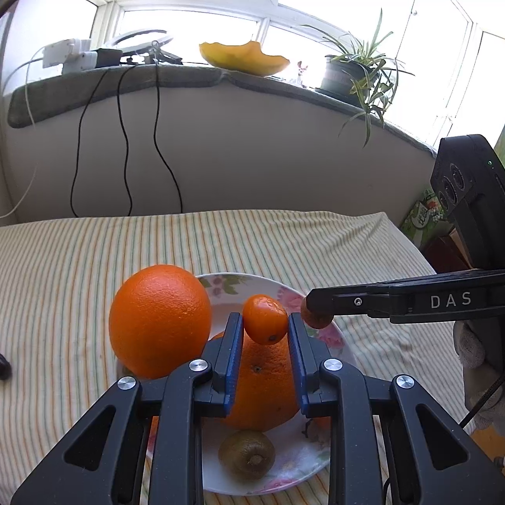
spatial distance the small kumquat @ (265, 319) to the kiwi @ (246, 452):
74 mm
viewer distance to the kiwi:
91 mm
depth of the small kumquat:
111 mm
the small kumquat width (real):
22 mm
